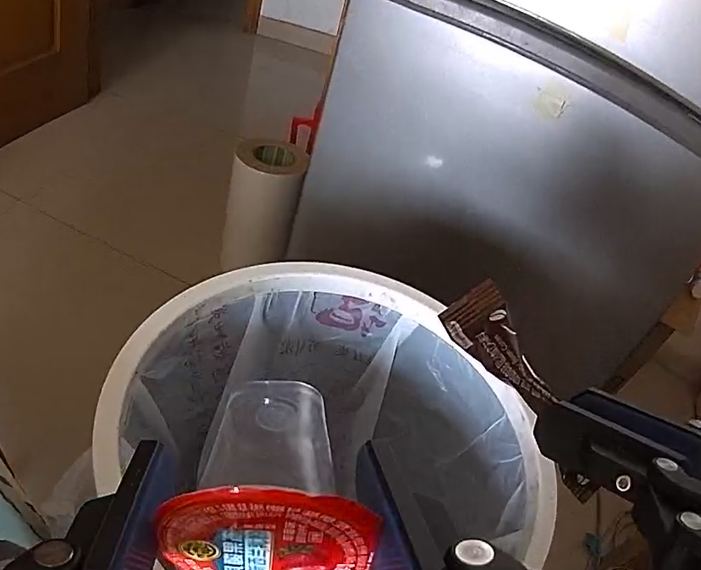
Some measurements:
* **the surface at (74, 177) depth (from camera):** 1080 mm
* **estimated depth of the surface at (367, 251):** 654 mm
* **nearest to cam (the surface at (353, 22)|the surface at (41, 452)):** The surface at (353, 22)
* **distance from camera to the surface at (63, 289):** 835 mm
